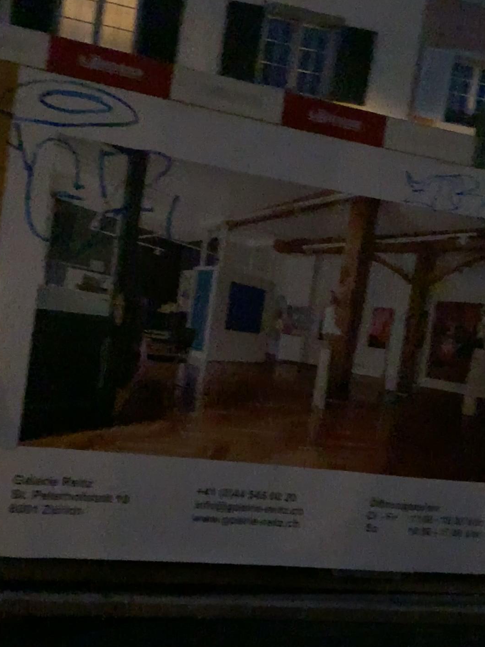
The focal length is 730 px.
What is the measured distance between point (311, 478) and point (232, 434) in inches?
17.7

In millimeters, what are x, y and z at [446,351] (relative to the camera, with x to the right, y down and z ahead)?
(996, 136, 3559)

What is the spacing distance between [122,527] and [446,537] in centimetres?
164

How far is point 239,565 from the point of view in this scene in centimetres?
340

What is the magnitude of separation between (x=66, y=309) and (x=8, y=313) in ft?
0.77

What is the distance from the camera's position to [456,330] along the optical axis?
3.57 meters

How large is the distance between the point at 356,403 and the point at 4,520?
166 cm

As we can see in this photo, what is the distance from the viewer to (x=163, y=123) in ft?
10.4

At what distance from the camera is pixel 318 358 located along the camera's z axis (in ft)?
11.1

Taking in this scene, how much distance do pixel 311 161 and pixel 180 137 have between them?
61cm

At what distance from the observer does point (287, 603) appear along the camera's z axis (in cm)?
330

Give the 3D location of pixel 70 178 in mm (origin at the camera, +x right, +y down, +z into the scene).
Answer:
(-711, -597, 3052)

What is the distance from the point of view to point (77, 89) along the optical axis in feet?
10.2

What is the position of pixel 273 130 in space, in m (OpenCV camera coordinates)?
(0.14, -0.86, 3.31)

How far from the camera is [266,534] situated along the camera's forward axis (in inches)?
134

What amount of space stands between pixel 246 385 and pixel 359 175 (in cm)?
111

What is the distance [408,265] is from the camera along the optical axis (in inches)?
137

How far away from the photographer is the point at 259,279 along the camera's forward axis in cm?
329
